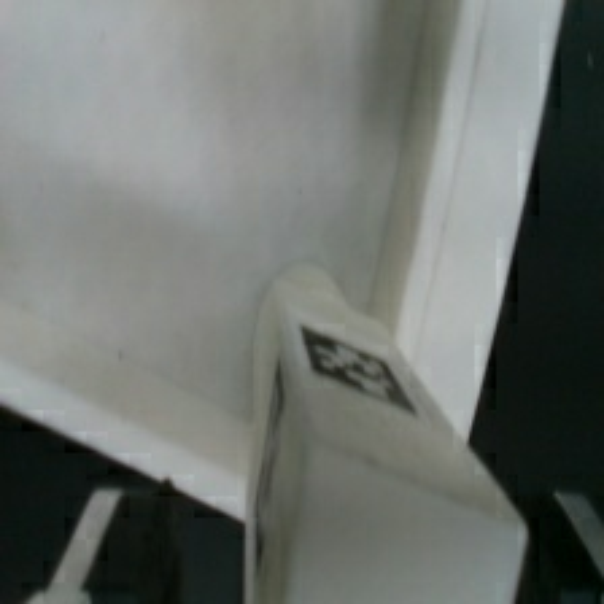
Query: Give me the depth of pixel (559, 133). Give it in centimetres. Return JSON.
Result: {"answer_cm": 14.8}
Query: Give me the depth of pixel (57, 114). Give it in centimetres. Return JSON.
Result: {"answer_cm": 12.6}
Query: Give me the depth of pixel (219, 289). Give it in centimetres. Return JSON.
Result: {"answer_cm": 13.8}
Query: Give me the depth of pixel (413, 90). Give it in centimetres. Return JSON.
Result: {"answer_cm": 13.9}
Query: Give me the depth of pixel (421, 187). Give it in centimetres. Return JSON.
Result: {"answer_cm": 11.9}
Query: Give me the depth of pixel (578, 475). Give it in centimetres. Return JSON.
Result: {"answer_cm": 16.5}
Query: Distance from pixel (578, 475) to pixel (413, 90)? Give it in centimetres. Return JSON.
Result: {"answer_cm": 10.7}
